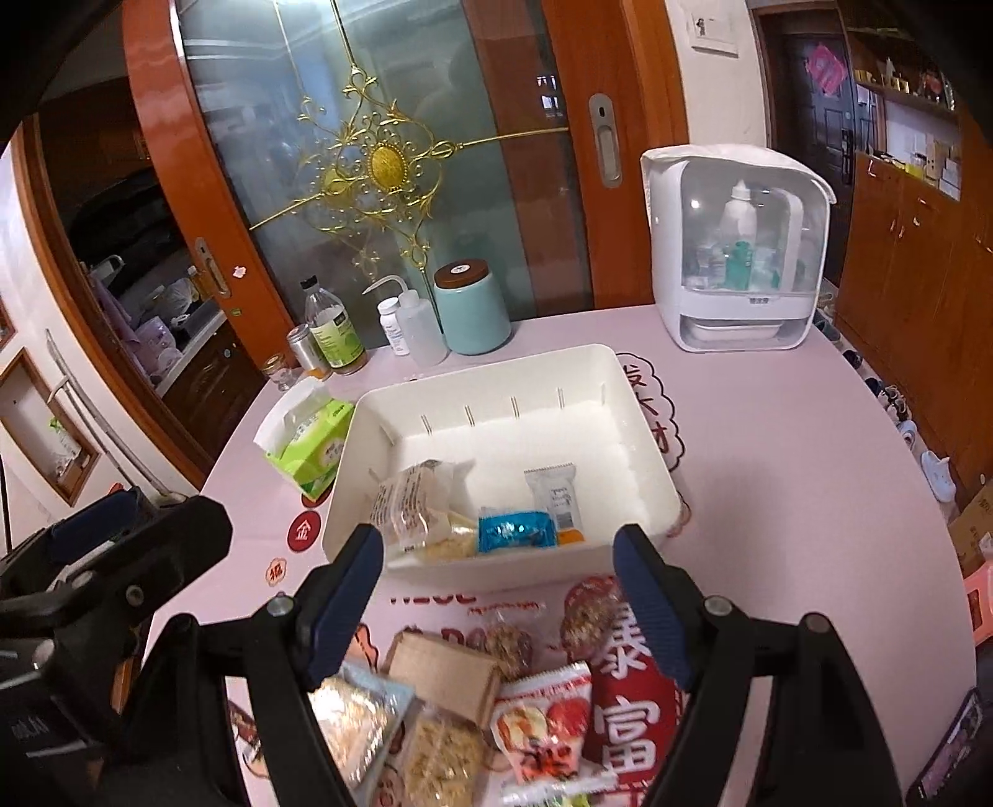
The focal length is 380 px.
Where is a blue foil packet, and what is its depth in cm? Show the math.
Pixel: (532, 527)
Endpoints: (479, 531), (555, 531)
Size in pixels = 555 - 479 = 76 px
Real size ≈ 7.0 cm
Distance from the camera = focal length * real size / size in pixels = 380 * 7.0 / 76 = 35.0 cm
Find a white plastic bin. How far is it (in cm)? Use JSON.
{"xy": [504, 418], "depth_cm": 48.6}
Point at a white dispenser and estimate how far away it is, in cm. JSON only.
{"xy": [743, 292], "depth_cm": 40.0}
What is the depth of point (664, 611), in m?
0.076
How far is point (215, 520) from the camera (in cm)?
7.6
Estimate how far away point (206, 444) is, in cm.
116.1
